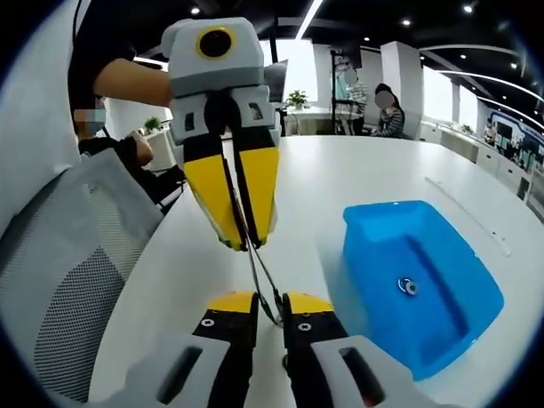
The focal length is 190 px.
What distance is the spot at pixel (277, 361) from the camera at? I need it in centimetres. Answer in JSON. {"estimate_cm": 10}
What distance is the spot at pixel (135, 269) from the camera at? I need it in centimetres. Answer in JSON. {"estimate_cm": 18}
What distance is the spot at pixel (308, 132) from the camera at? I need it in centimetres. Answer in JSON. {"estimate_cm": 281}
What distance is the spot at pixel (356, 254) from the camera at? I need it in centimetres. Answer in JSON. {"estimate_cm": 15}
